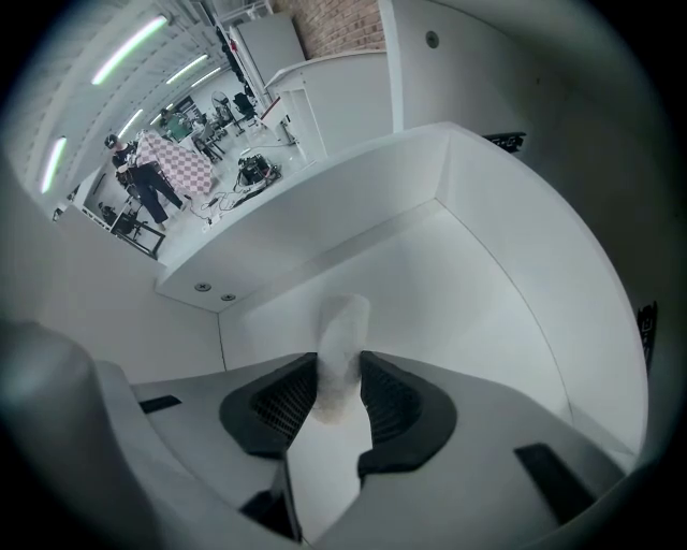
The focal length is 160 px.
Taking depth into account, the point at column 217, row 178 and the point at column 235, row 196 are 0.9 metres apart.
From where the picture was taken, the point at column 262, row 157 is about 1.2 metres away.
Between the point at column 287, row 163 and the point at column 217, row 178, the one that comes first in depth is the point at column 287, row 163.
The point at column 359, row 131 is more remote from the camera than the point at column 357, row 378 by 0.4 metres.
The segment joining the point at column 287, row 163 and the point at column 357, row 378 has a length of 1.7 metres.
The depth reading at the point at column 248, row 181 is 1.2 metres.
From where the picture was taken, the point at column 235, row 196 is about 1.3 metres away.
